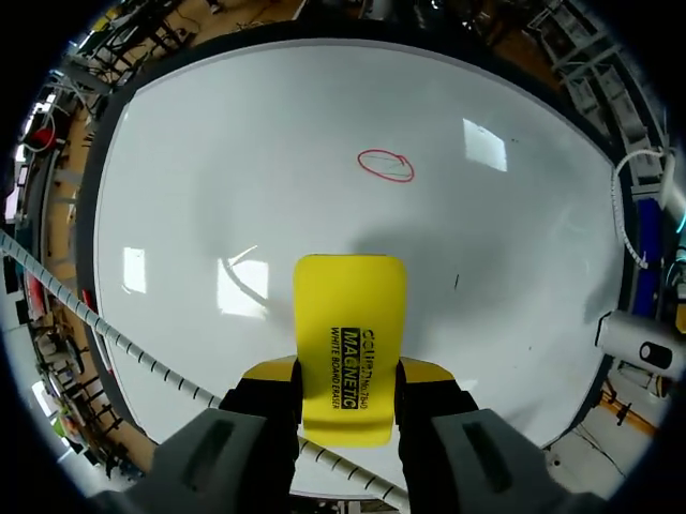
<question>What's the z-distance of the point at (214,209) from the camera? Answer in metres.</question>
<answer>0.16 metres</answer>
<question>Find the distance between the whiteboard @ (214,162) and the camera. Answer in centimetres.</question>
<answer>16 centimetres</answer>
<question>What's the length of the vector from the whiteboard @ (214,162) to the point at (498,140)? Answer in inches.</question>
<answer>10 inches</answer>
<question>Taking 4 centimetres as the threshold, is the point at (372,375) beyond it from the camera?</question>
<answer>yep</answer>
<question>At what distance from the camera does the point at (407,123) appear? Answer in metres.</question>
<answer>0.16 metres</answer>
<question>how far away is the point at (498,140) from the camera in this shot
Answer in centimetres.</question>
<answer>16 centimetres</answer>
